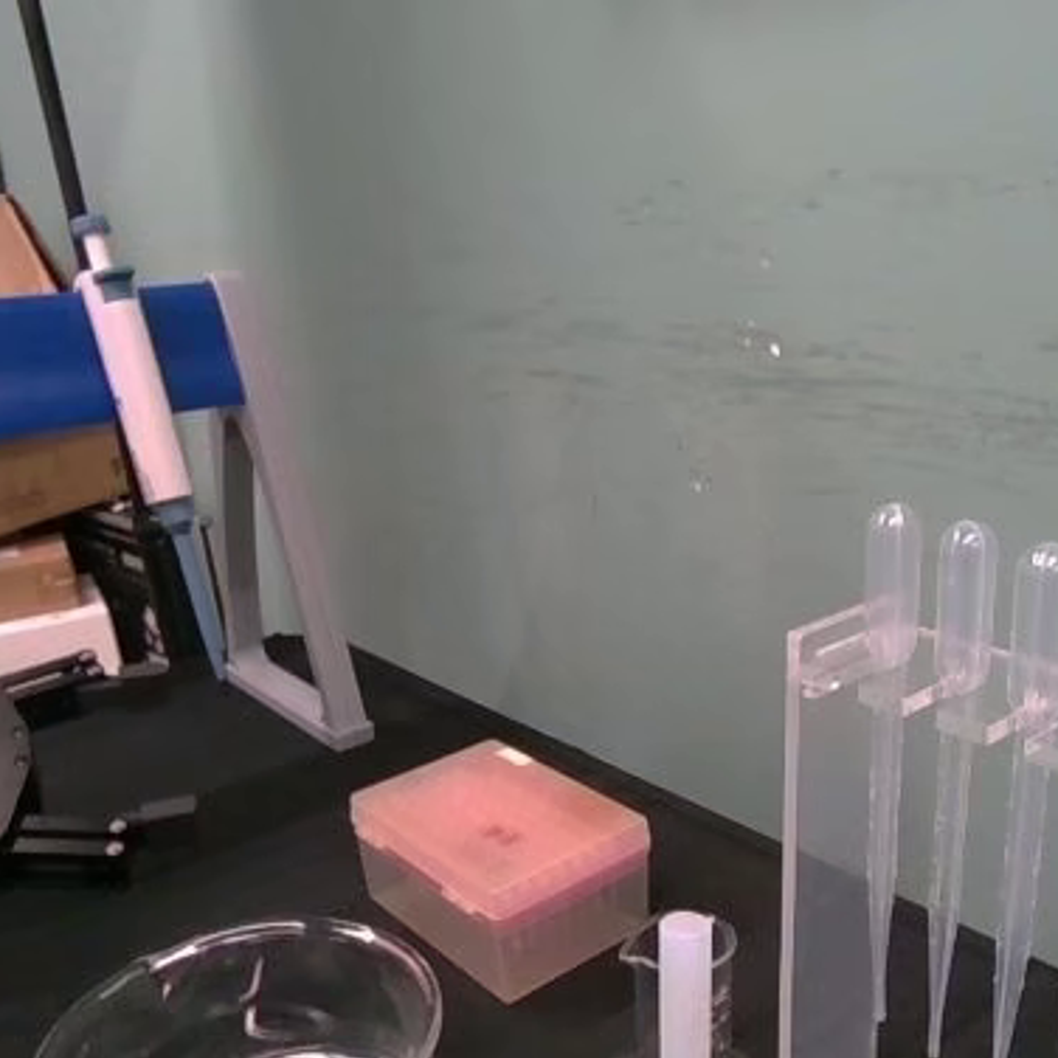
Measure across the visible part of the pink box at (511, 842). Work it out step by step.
True size ≈ 9.3 cm
Edge pixels: (433, 944), (562, 776)
Size in pixels = √((562 - 433)² + (944 - 776)²) = 212 px
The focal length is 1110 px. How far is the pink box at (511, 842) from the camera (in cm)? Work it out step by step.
Distance from the camera = focal length × true size / size in pixels = 1110 × 9.3 / 212 = 48.7 cm
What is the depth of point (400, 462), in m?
1.234
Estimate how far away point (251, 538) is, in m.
0.722
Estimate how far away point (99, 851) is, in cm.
36.7
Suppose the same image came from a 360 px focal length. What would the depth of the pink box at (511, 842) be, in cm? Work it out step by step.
Distance from the camera = focal length × true size / size in pixels = 360 × 9.3 / 212 = 15.8 cm
